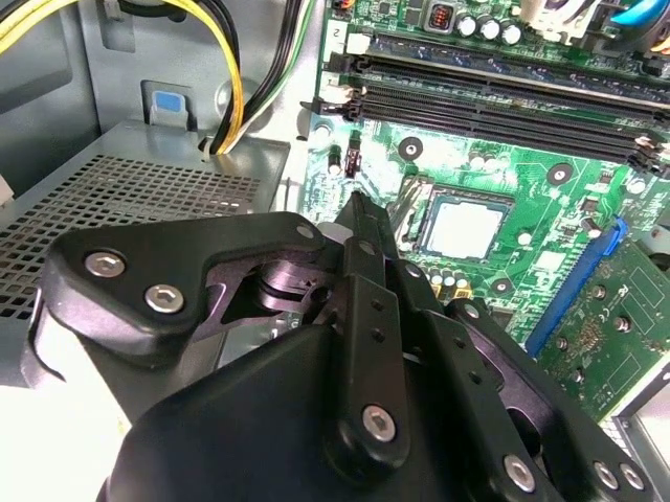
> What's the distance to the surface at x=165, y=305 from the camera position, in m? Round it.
0.07
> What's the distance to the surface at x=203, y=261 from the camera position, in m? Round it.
0.08
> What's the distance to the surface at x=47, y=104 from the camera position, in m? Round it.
0.17
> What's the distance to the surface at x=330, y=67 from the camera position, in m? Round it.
0.16
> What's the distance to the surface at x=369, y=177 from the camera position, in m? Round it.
0.21
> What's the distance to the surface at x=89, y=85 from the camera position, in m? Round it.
0.20
